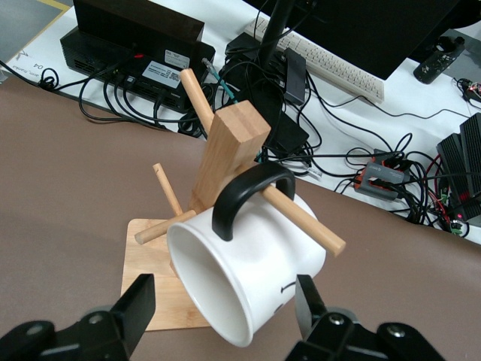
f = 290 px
**Question:** How far are you from the dark handle? Measure from the fingertips. Round it.
**Answer:** 2 in in a straight line.

**Question:** Do I correct left or right to get aligned with the peg?
**Answer:** right

